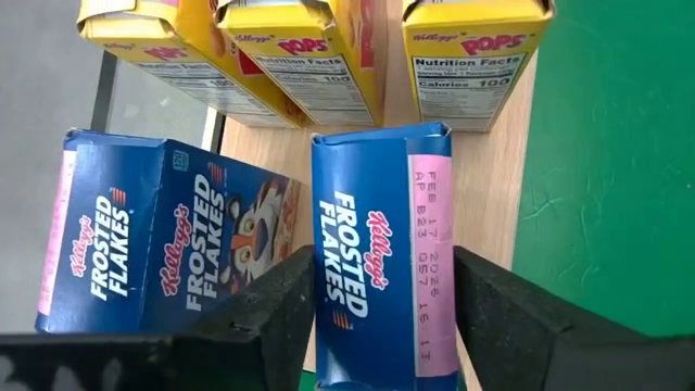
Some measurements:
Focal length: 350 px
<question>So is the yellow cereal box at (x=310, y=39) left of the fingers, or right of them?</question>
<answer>left</answer>
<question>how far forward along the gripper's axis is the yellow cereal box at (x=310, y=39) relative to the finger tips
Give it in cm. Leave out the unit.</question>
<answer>2.9</answer>
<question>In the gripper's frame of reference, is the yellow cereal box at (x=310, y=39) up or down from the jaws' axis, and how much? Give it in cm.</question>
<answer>up 6.5</answer>
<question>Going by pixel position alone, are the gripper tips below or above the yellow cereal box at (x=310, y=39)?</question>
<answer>below</answer>
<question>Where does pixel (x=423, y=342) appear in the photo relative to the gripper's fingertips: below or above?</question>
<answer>below</answer>
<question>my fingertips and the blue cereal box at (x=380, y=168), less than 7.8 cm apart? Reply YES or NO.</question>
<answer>YES</answer>
